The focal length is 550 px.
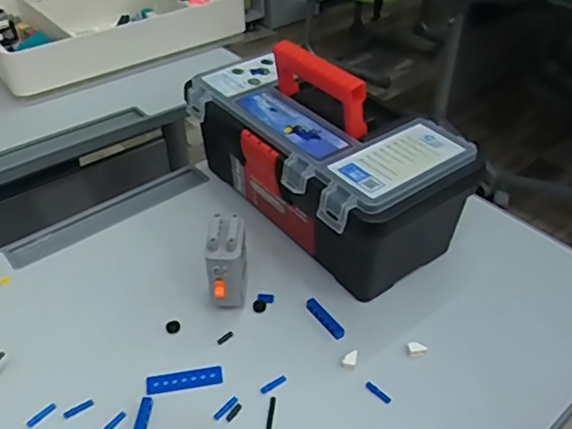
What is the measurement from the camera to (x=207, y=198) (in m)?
0.650

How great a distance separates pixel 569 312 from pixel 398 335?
0.170m

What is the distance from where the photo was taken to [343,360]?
1.584ft

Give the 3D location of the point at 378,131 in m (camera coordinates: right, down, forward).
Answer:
(0.092, -0.083, 0.550)

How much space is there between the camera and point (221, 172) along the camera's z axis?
26.81 inches

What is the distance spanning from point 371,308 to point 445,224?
4.83 inches

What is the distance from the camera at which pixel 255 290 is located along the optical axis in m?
0.542

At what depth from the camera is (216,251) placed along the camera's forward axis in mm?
483

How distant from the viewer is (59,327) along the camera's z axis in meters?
0.516

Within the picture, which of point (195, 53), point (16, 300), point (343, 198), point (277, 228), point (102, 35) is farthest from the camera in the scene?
point (195, 53)

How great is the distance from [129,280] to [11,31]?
64.9 cm

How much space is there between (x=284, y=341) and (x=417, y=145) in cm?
22.4

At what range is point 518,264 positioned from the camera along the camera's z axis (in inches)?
22.57

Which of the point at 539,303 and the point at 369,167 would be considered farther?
the point at 539,303

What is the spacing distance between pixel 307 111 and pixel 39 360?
0.344 metres

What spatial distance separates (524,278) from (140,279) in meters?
0.397

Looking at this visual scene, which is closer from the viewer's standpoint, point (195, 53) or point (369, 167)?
point (369, 167)

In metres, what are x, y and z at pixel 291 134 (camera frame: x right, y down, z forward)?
(0.005, -0.078, 0.541)

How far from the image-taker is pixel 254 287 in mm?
544

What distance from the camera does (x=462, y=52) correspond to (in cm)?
162.9

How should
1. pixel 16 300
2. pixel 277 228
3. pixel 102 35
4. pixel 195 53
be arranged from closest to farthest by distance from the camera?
pixel 16 300 → pixel 277 228 → pixel 102 35 → pixel 195 53

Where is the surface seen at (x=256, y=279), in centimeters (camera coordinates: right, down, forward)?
(-2.9, 6.5, 55.0)
